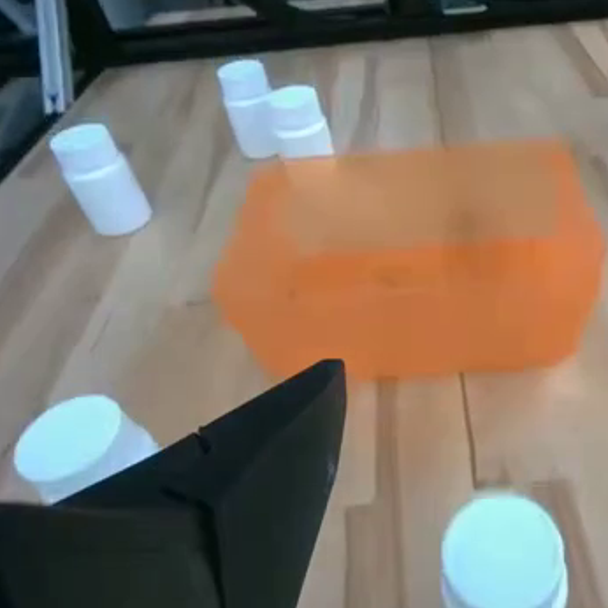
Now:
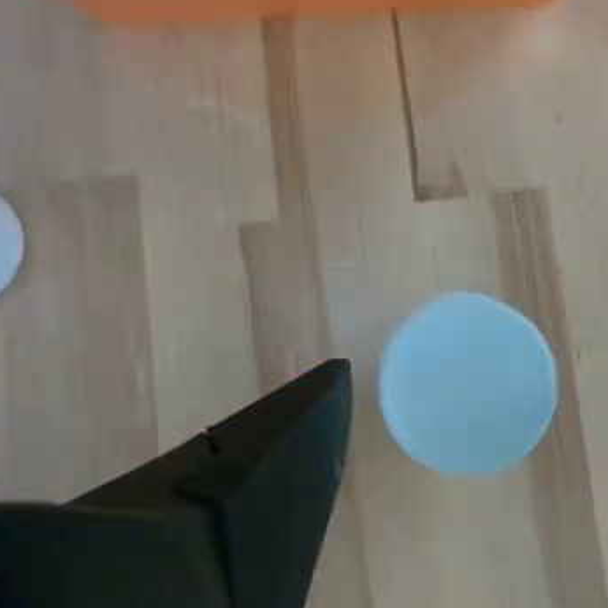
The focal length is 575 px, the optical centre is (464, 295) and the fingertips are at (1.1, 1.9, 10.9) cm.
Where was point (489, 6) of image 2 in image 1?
[525, 367]
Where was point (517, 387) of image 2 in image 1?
[531, 550]
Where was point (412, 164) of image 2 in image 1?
[472, 465]
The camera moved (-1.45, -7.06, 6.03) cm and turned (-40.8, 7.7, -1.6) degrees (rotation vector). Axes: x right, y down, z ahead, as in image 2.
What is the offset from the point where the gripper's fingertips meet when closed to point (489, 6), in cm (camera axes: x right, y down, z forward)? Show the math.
Match in image 1: (525, 367)
Lens distortion: small
Without the rotation = (525, 367) rotated by (40.8, -7.7, 1.6) degrees = (452, -87)
Disparity in y = -87 - 6 = -93 px
Pixels from centre = -87 - 295 = -382 px
Depth = (focal length * move down - pixels from centre * move ahead) / disparity = (575 * (-7.06) - (-382) * 6.03) / (-93) = (-4059.5 - (-2303.46)) / (-93) = -1756.04 / (-93) = 18.9 cm
Right of the camera = (x - centre x) * depth / focal length = (489 - 464) * 18.9 / 575 = 0.8 cm
Down from the camera = (y - centre y) * depth / focal length = (6 - 295) * 18.9 / 575 = -9.5 cm
Offset = (right, down, depth) - fingertips = (0.8, -9.5, 18.9) - (1.1, 1.9, 10.9) = (-0.3, -11.4, 8.0) cm
Between the fingers? no
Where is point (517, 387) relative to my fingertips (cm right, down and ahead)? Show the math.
Match in image 1: (531, 550)
Lens distortion: small
Without the rotation = (531, 550) rotated by (40.8, -7.7, 1.6) degrees = (448, 120)
Disparity in y = 120 - 387 = -267 px
Pixels from centre = 120 - 295 = -175 px
Depth = (focal length * move down - pixels from centre * move ahead) / disparity = (575 * (-7.06) - (-175) * 6.03) / (-267) = (-4059.5 - (-1055.25)) / (-267) = -3004.25 / (-267) = 11.3 cm
Right of the camera = (x - centre x) * depth / focal length = (517 - 464) * 11.3 / 575 = 1.0 cm
Down from the camera = (y - centre y) * depth / focal length = (387 - 295) * 11.3 / 575 = 1.8 cm
Offset = (right, down, depth) - fingertips = (1.0, 1.8, 11.3) - (1.1, 1.9, 10.9) = (-0.1, -0.1, 0.4) cm
Between the fingers? yes
